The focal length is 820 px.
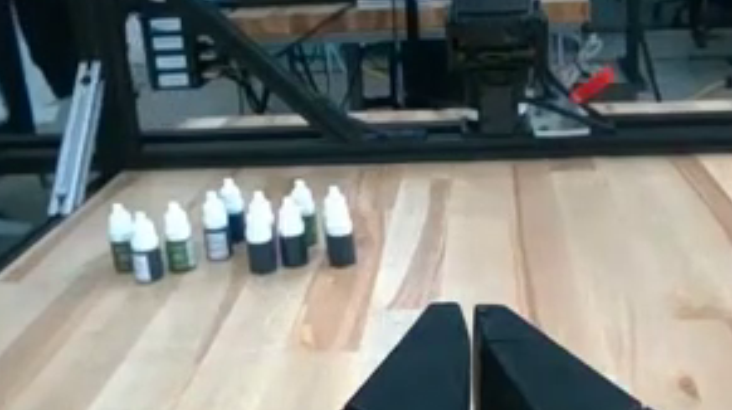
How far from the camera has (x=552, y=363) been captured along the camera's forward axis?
0.280 ft

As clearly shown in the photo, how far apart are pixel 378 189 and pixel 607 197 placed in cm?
19.2

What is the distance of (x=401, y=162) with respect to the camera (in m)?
0.779

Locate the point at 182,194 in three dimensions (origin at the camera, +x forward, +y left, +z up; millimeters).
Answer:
(727, 160, 9)

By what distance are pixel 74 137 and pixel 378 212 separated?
0.293 metres

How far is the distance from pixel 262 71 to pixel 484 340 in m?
0.700

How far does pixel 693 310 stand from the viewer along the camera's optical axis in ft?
1.549

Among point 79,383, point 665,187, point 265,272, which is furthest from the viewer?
point 665,187

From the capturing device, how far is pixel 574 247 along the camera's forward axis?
1.852 feet

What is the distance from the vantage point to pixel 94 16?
746 millimetres

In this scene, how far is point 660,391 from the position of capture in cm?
40.0

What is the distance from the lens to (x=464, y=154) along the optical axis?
76.6 cm

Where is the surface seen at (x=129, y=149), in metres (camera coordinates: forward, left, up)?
(0.803, 0.227, 0.053)

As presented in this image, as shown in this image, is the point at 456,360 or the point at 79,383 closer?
the point at 456,360

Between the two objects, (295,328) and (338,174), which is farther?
(338,174)

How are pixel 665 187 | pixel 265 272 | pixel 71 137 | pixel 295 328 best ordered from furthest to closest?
pixel 71 137, pixel 665 187, pixel 265 272, pixel 295 328

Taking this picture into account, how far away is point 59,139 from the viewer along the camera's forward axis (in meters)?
0.835

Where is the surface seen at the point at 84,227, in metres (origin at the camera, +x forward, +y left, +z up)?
(0.673, 0.227, -0.018)

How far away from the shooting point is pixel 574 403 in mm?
76

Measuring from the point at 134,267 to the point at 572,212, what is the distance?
12.83 inches

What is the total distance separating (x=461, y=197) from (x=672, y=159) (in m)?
0.206

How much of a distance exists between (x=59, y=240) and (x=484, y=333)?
61.3 centimetres

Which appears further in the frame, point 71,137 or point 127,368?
point 71,137
